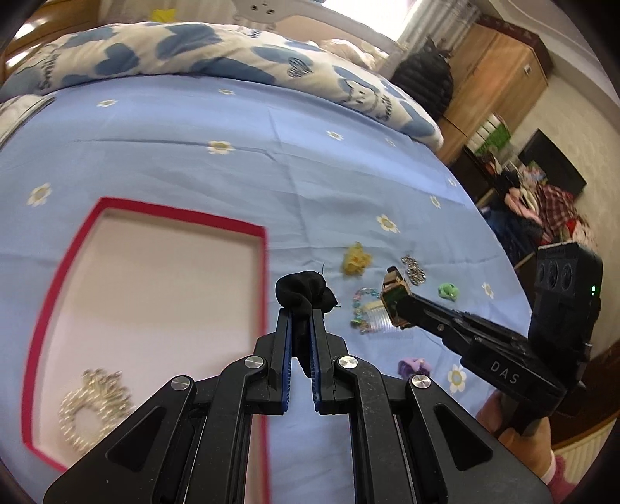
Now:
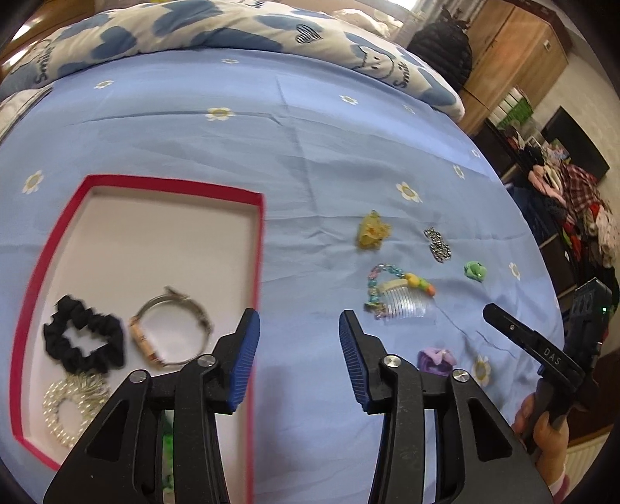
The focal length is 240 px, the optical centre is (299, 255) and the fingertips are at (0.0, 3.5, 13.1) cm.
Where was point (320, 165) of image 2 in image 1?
[310, 201]
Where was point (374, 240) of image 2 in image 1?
[358, 267]
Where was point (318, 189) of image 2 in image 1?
[309, 222]
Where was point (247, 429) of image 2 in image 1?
[262, 429]
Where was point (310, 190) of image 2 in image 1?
[303, 224]
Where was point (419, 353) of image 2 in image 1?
[399, 362]
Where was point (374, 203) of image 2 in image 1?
[357, 235]
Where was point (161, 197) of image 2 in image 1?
[171, 224]
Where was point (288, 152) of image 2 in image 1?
[282, 188]
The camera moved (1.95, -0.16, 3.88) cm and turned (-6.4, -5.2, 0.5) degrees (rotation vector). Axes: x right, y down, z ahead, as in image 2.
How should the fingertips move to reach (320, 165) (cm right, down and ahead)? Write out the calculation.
In image 1: (310, 201)
Lens distortion: too large to triangulate
Depth ≈ 31.1 cm
Right of the camera ≈ 2.9 cm
Down from the camera ≈ -12.3 cm
From the fingertips = (right, down, depth) - fingertips = (2.9, -12.3, 31.1) - (0.0, 3.5, 13.1) = (2.9, -15.8, 18.0) cm
Is that point where the fingertips would close? no
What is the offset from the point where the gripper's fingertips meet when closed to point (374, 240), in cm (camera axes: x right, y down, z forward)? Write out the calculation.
In image 1: (358, 267)
Lens distortion: small
With the camera's turn undone = (358, 267) rotated by (6.4, 5.2, -0.5) degrees = (382, 239)
Shift in x = 382 - 374 = 8 px, too small to triangulate
Depth ≈ 25.8 cm
Right of the camera ≈ 8.4 cm
Down from the camera ≈ -1.7 cm
From the fingertips = (right, down, depth) - fingertips = (8.4, -1.7, 25.8) - (0.0, 3.5, 13.1) = (8.4, -5.2, 12.7) cm
Is that point where the fingertips would close? no
